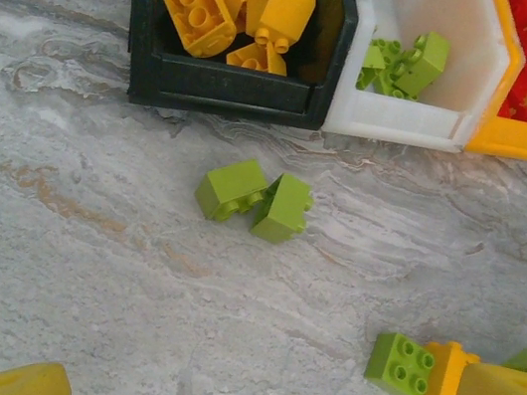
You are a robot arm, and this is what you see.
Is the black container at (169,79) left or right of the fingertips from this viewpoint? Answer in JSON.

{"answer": "left"}

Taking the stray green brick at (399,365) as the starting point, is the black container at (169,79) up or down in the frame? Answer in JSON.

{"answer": "up"}

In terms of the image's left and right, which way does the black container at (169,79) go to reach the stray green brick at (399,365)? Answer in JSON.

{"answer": "right"}

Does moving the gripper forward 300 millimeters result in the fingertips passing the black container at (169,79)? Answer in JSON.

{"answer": true}

